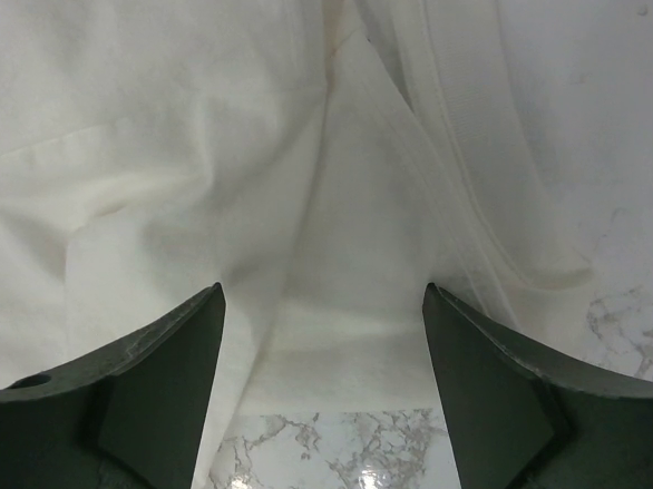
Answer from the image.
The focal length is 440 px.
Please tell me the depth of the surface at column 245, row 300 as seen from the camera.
16.4 centimetres.

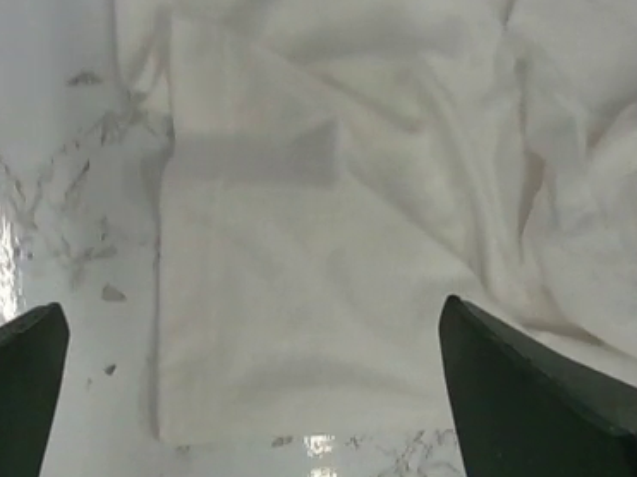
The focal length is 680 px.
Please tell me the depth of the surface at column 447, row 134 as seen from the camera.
32.3 centimetres.

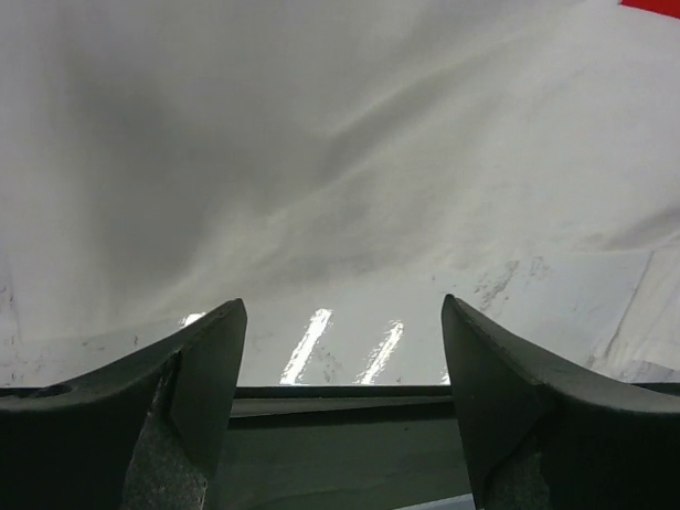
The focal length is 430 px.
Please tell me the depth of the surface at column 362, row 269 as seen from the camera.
20.0 centimetres.

